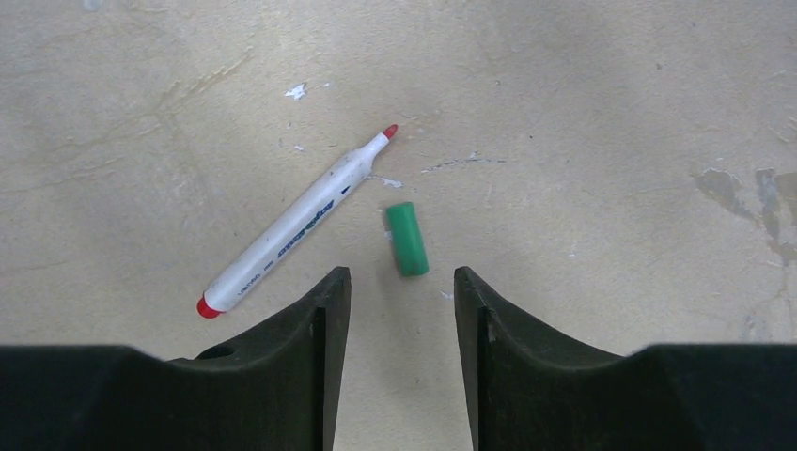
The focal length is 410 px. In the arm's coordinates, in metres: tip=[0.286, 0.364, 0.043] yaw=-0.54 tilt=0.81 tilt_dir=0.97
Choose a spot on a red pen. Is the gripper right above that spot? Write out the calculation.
Red pen: at (293, 226)
Where the gripper would land: (398, 262)
Offset right in the picture ≈ -0.042 m
Offset up in the picture ≈ 0.016 m
Picture right, in the arm's axes = (cos(yaw), sin(yaw)) = (cos(-0.54), sin(-0.54)) = (0.858, -0.514)
Picture up, in the arm's axes = (-sin(yaw), cos(yaw)) = (0.514, 0.858)
Move = offset right × picture right + offset up × picture up = -0.042 × (0.858, -0.514) + 0.016 × (0.514, 0.858) = (-0.028, 0.035) m
Target = tip + move = (0.286, 0.364) + (-0.028, 0.035) = (0.258, 0.399) m
Distance to move = √((-0.028)² + 0.035²) = 0.045 m
Lined up (within 0.02 m)? 0.045 ≥ 0.02, so no
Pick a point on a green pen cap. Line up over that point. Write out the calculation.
Green pen cap: at (407, 239)
Where the gripper would land: (398, 262)
Offset right in the picture ≈ 0.005 m
Offset up in the picture ≈ 0.010 m
Picture right, in the arm's axes = (cos(yaw), sin(yaw)) = (cos(-0.54), sin(-0.54)) = (0.858, -0.514)
Picture up, in the arm's axes = (-sin(yaw), cos(yaw)) = (0.514, 0.858)
Move = offset right × picture right + offset up × picture up = 0.005 × (0.858, -0.514) + 0.010 × (0.514, 0.858) = (0.009, 0.006) m
Target = tip + move = (0.286, 0.364) + (0.009, 0.006) = (0.295, 0.370) m
Distance to move = √(0.009² + 0.006²) = 0.011 m
Lined up to begin with (within 0.02 m)? 0.011 < 0.02, so yes
